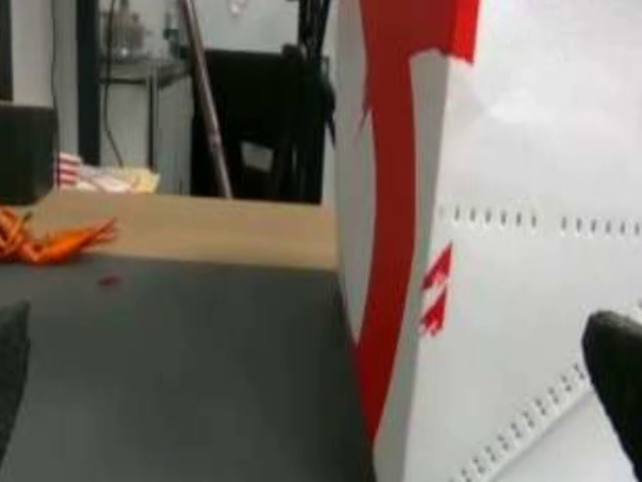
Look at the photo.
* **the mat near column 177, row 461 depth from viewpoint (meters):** 0.28
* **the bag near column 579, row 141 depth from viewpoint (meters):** 0.21
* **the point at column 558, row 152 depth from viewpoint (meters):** 0.21
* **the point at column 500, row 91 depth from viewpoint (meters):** 0.21
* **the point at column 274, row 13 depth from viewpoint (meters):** 2.91
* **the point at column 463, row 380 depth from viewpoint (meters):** 0.22
